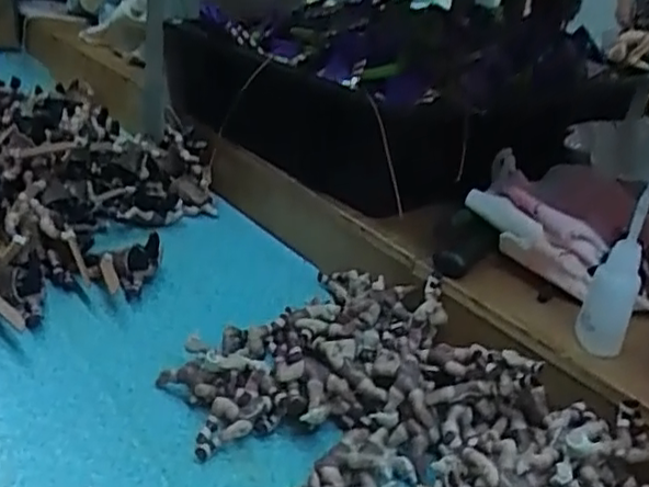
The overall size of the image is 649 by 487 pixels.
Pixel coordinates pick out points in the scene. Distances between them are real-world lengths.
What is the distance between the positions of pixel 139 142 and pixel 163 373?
0.326 metres

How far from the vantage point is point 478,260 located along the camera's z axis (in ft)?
1.667

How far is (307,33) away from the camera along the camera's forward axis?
24.61 inches

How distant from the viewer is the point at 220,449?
15.63 inches

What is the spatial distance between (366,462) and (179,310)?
0.205 m

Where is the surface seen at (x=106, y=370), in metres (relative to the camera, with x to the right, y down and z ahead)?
(-0.137, 0.080, 0.446)

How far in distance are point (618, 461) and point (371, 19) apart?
1.461 ft

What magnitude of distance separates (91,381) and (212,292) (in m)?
0.140

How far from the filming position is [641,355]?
0.433 m

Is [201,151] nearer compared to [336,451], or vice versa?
[336,451]

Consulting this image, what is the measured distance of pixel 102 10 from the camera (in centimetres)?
95.0

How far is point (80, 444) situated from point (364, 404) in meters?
0.163

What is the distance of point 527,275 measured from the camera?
0.499m

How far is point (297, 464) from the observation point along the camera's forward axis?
39.7 cm

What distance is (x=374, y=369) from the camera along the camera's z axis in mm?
425

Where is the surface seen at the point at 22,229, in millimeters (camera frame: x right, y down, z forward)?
(-216, -10, 503)

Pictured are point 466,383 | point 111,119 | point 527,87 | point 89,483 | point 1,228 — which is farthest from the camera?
point 111,119

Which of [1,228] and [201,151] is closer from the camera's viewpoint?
[1,228]

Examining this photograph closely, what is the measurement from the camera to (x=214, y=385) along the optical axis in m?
0.420

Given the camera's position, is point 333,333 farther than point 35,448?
Yes

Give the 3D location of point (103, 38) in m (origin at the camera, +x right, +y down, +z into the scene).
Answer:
(-0.283, -0.262, 0.906)

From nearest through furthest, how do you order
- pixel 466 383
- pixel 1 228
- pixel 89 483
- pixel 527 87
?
pixel 89 483, pixel 466 383, pixel 1 228, pixel 527 87

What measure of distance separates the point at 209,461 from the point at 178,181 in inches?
13.33
